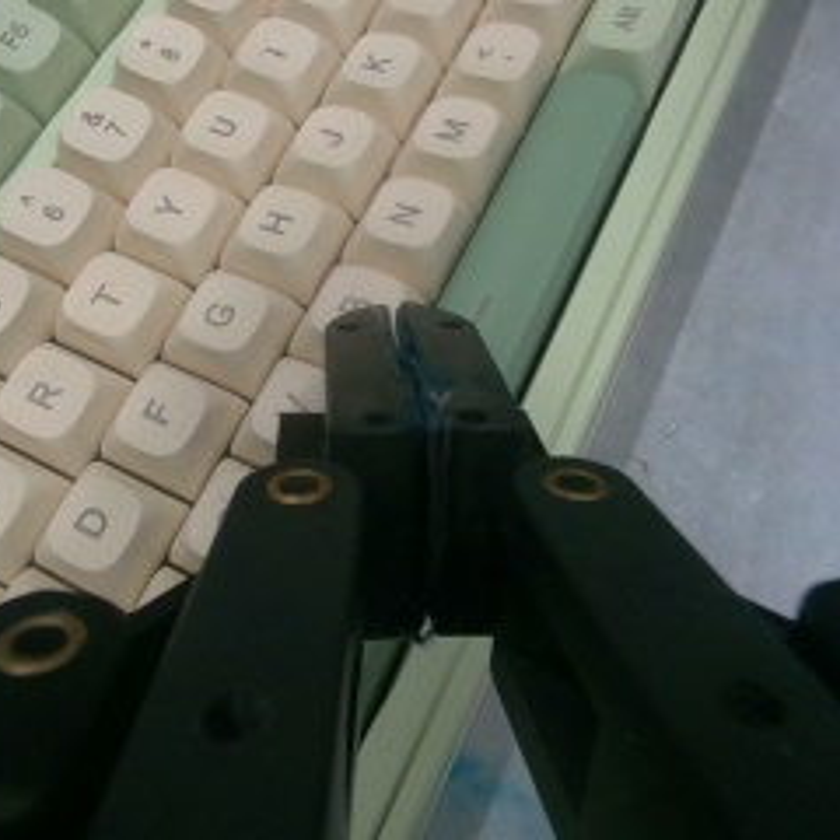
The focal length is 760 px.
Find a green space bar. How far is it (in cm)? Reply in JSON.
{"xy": [551, 201], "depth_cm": 12.4}
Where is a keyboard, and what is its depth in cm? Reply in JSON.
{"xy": [180, 173], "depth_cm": 13.1}
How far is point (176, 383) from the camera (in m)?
0.117
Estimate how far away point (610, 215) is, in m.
0.128
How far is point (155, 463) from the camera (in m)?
0.113
